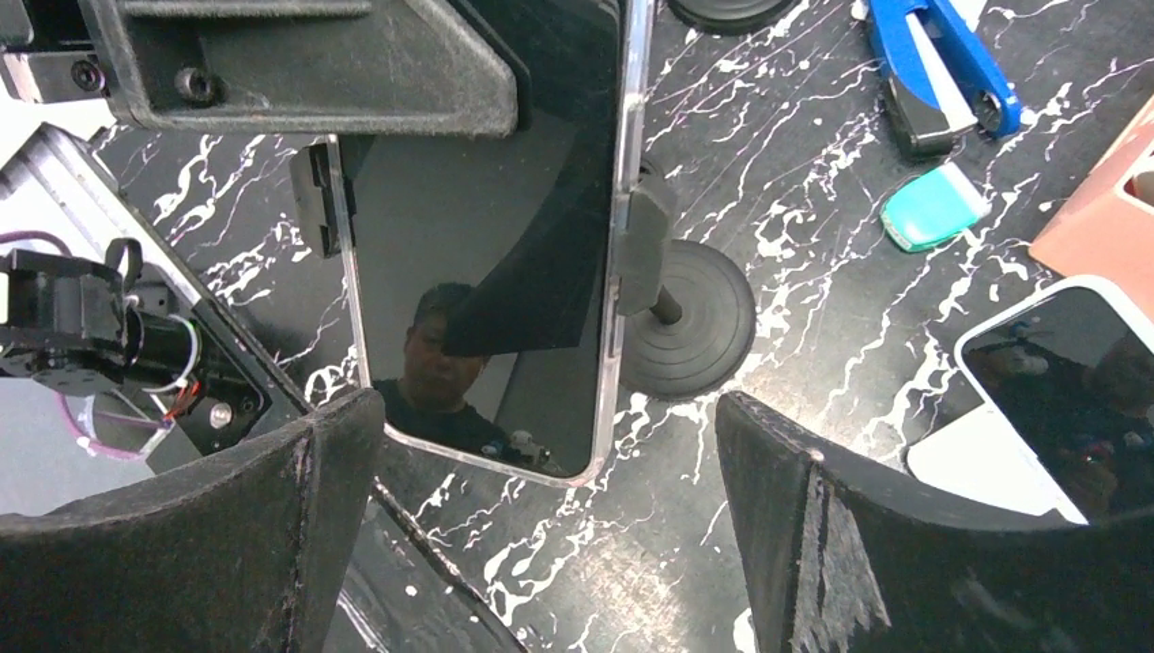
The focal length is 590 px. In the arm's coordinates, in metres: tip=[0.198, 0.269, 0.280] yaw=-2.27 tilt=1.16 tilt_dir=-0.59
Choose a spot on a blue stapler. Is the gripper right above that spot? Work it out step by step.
Blue stapler: pixel (947, 87)
Where the gripper would land: (547, 402)
Offset right in the picture ≈ 0.205 m
Offset up in the picture ≈ 0.234 m
Picture right, in the arm's axes = (cos(yaw), sin(yaw)) = (cos(-2.27), sin(-2.27)) = (-0.644, -0.765)
Picture up, in the arm's axes = (-sin(yaw), cos(yaw)) = (0.765, -0.644)
Move = offset right · picture right + offset up · picture up = 0.205 · (-0.644, -0.765) + 0.234 · (0.765, -0.644) = (0.047, -0.308) m
New position = tip + move = (0.198, 0.269) + (0.047, -0.308) = (0.245, -0.039) m
Length of the move = √(0.047² + (-0.308)²) = 0.312 m
Lined up (within 0.02 m)? 0.312 ≥ 0.02, so no
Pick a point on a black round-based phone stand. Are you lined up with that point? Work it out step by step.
Black round-based phone stand: pixel (686, 343)
Where the gripper would land: (547, 402)
Offset right in the picture ≈ 0.024 m
Offset up in the picture ≈ 0.076 m
Picture right, in the arm's axes = (cos(yaw), sin(yaw)) = (cos(-2.27), sin(-2.27)) = (-0.644, -0.765)
Picture up, in the arm's axes = (-sin(yaw), cos(yaw)) = (0.765, -0.644)
Move = offset right · picture right + offset up · picture up = 0.024 · (-0.644, -0.765) + 0.076 · (0.765, -0.644) = (0.043, -0.067) m
New position = tip + move = (0.198, 0.269) + (0.043, -0.067) = (0.241, 0.202) m
Length of the move = √(0.043² + (-0.067)²) = 0.080 m
Lined up (within 0.02 m)? 0.080 ≥ 0.02, so no
